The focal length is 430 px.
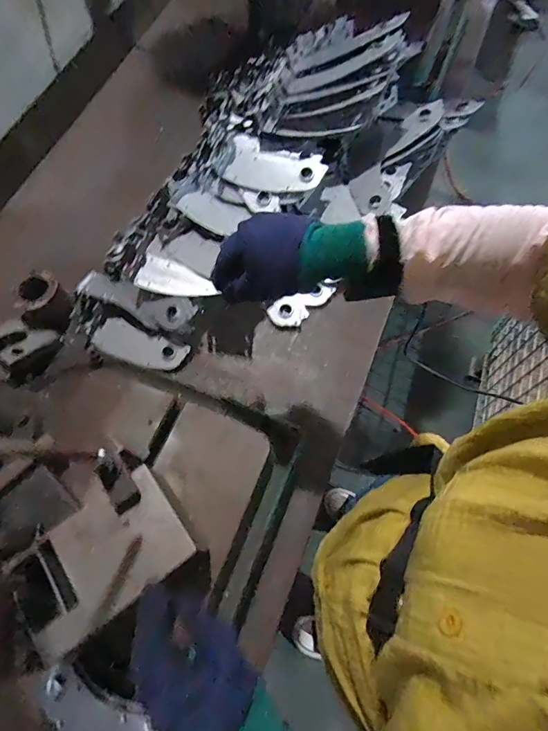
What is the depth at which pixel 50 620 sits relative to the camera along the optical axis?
44.4cm

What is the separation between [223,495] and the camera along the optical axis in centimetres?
57.1

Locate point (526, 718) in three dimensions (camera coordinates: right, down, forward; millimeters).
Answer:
(105, 147, 178)

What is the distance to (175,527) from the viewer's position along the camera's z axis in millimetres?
477

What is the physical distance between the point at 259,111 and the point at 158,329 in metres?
0.40

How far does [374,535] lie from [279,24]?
120.7 cm

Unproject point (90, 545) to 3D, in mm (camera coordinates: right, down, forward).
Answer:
(-202, 197, 469)

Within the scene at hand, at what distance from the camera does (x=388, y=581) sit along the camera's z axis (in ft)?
1.17

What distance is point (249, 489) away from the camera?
22.72 inches

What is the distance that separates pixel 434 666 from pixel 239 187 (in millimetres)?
716

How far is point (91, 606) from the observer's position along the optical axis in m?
0.45

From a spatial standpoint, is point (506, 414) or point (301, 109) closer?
point (506, 414)

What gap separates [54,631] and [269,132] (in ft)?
2.52

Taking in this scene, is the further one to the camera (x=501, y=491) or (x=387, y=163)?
(x=387, y=163)

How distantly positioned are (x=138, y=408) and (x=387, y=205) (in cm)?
51.6

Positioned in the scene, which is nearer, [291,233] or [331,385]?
[291,233]

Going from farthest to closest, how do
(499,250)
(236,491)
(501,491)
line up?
(236,491)
(499,250)
(501,491)

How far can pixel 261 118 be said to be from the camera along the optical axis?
2.366 ft

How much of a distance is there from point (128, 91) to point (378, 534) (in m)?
1.04

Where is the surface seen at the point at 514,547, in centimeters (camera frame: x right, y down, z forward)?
(12.3, 9.3, 21.9)

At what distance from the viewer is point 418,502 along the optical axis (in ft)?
1.30

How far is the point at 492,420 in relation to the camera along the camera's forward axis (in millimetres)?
292

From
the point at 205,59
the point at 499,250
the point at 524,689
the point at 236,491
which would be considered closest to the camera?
the point at 524,689
